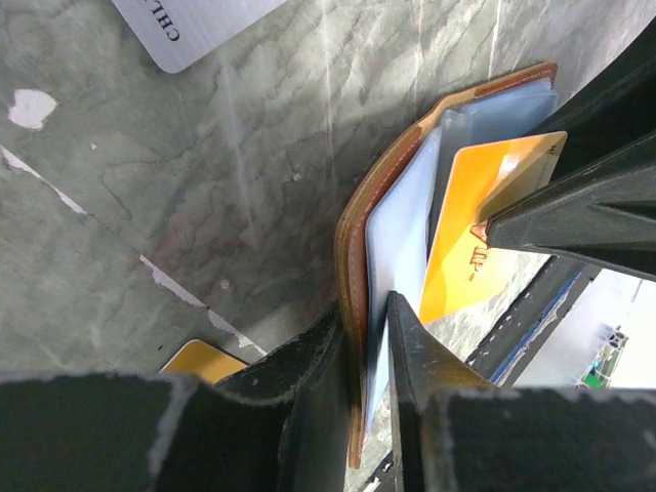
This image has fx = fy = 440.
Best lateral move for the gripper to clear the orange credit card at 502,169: left.
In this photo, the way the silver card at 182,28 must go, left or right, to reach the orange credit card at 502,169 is right.
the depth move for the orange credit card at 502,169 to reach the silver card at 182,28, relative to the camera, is closer
